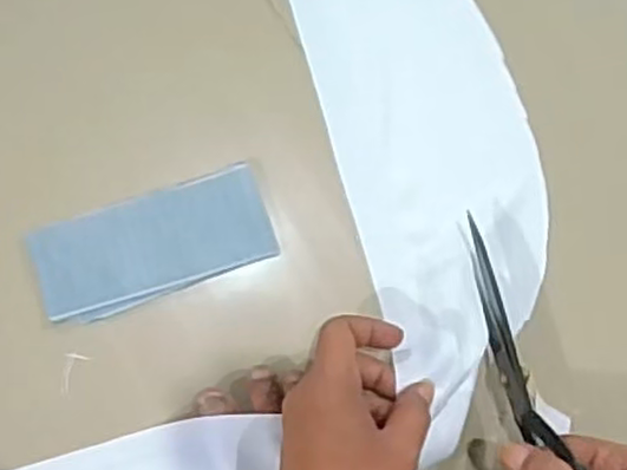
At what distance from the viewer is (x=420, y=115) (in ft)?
1.803

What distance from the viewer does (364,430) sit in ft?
1.446

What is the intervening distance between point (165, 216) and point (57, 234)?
71mm

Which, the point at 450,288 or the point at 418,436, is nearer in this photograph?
the point at 418,436

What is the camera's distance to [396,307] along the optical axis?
0.536m

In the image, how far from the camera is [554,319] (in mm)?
556

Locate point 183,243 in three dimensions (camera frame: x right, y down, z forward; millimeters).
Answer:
(-85, 6, 515)

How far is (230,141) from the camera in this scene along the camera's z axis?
1.763 feet

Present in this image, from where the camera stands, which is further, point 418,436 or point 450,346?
point 450,346

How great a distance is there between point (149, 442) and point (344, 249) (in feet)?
0.593

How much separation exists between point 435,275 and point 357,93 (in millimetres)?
132

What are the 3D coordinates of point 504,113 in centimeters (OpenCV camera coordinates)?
(12.3, -7.9, 55.0)

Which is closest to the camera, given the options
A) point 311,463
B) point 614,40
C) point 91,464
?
point 311,463

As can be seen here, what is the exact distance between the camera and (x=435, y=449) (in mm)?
506

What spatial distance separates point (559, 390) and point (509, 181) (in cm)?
13.9

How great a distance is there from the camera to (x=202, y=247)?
518 mm

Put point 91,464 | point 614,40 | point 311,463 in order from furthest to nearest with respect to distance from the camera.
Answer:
point 614,40 > point 91,464 > point 311,463

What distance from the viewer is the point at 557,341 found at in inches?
21.77

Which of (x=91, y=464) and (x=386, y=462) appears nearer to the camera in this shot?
(x=386, y=462)

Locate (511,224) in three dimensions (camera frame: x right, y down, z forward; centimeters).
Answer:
(12.8, -0.6, 54.6)

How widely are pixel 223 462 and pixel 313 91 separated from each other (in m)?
0.251

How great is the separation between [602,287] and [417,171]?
0.146 meters

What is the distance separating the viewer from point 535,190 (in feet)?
1.805
